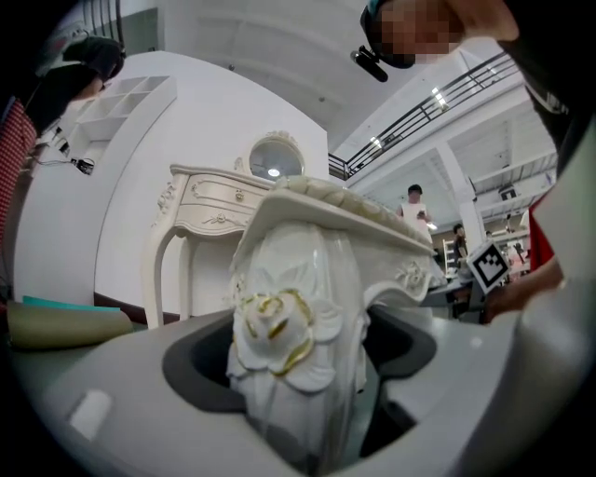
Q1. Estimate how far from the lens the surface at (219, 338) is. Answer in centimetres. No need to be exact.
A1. Its depth is about 7 centimetres.

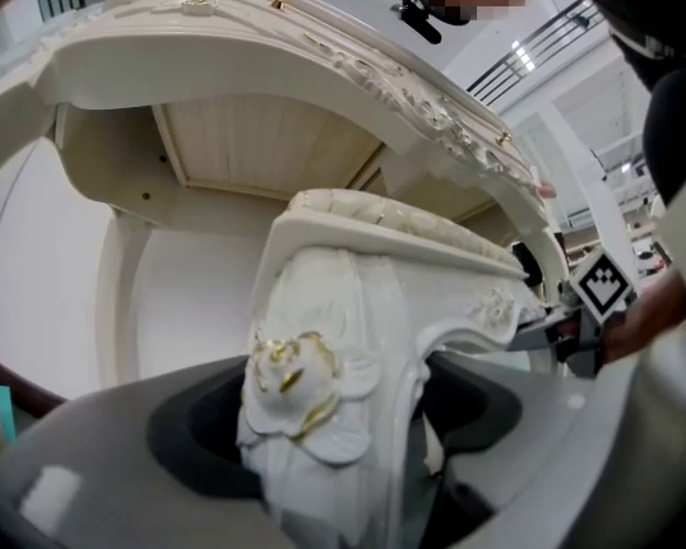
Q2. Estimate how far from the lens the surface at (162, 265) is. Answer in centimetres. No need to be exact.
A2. Its depth is about 30 centimetres.

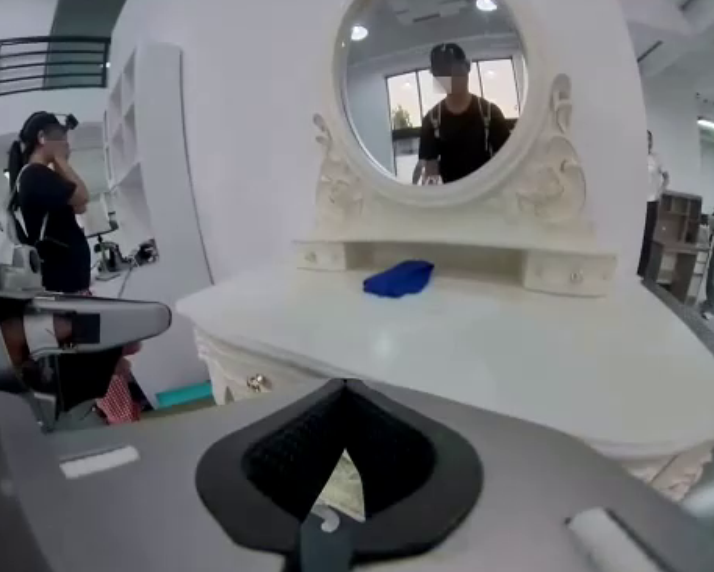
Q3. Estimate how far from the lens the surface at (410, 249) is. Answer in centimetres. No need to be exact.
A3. Its depth is about 50 centimetres.

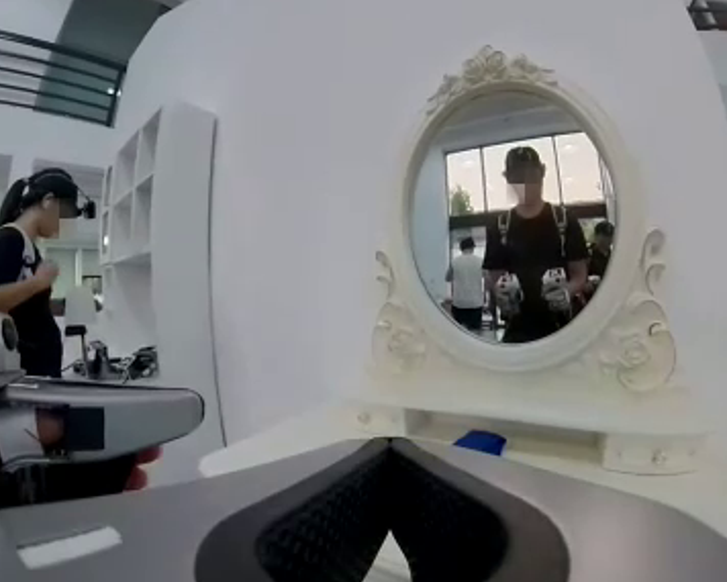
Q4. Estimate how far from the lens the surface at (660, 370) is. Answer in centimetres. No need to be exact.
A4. Its depth is about 39 centimetres.

